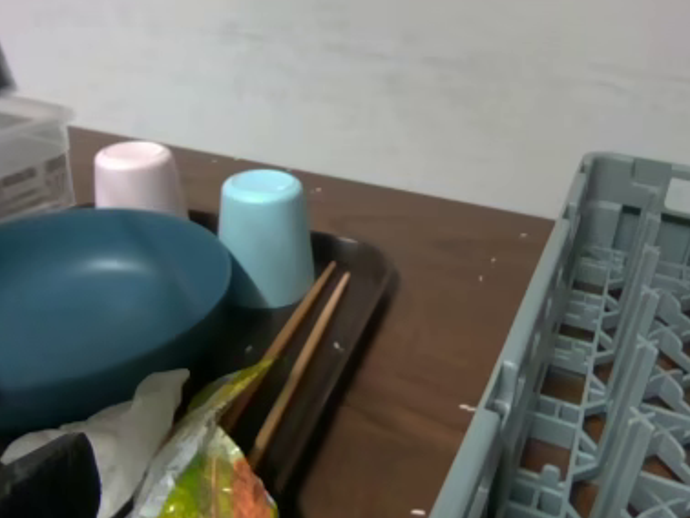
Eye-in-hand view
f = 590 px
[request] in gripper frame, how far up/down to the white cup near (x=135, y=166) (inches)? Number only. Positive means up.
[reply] -2
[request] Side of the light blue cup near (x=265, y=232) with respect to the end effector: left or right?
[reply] left
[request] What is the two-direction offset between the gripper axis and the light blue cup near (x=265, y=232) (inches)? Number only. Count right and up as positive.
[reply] [-4, -3]
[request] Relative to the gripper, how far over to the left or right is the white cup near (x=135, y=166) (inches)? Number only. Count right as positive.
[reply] -8
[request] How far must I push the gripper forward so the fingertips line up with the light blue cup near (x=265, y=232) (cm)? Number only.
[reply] 31
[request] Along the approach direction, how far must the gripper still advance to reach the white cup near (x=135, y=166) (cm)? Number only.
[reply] 36
